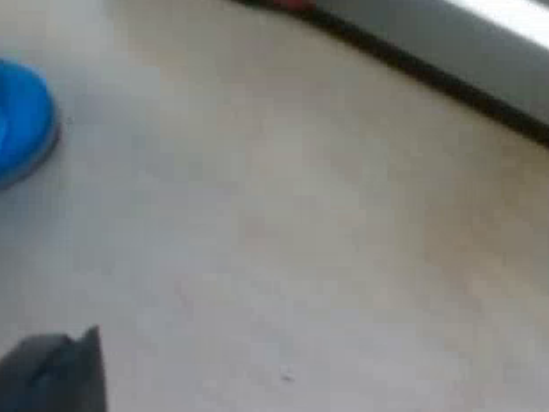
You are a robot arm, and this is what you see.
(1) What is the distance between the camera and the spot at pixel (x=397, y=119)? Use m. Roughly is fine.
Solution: Around 0.35 meters
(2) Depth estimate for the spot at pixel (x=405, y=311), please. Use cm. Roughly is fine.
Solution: Around 31 centimeters
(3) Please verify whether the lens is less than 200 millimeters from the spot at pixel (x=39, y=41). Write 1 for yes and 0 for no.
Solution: 0
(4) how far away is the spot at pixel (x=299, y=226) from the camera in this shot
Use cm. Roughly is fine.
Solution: Around 34 centimeters
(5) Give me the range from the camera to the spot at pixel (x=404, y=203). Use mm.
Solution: Around 335 millimeters
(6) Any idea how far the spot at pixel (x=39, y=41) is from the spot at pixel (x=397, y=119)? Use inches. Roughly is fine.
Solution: Around 5 inches
